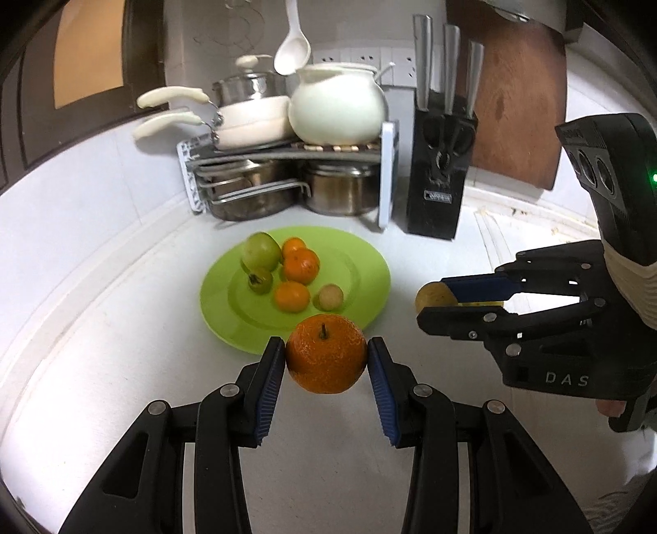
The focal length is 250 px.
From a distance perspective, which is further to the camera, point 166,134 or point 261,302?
point 166,134

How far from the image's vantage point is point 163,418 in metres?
0.059

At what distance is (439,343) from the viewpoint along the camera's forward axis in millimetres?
228

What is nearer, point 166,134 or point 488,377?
point 488,377

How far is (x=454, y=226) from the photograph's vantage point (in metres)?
0.355

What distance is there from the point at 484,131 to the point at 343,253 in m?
0.384

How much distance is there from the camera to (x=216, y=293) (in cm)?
27.6

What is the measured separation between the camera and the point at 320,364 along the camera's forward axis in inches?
4.18

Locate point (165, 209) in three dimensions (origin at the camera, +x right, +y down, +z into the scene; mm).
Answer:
(-326, -142, 427)

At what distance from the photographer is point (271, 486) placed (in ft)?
0.440

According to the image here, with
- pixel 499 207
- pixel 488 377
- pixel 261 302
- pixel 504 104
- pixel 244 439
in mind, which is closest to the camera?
pixel 244 439

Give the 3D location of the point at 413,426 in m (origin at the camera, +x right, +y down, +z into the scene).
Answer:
(0.028, 0.047, 0.067)

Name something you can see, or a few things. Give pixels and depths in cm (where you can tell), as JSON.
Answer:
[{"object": "green plate", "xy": [361, 284], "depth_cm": 28.4}, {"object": "green apple", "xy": [261, 251], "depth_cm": 29.3}, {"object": "black knife block", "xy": [439, 181], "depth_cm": 32.8}, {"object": "wooden board", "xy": [522, 103]}, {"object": "pot rack", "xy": [287, 155], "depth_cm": 34.9}]

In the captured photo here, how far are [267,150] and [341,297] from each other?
0.275 metres

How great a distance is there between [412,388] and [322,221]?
0.383 metres

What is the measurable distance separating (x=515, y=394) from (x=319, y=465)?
186 millimetres

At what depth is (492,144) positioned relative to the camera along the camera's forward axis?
36.6 centimetres

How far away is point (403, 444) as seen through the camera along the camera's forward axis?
6.6 centimetres
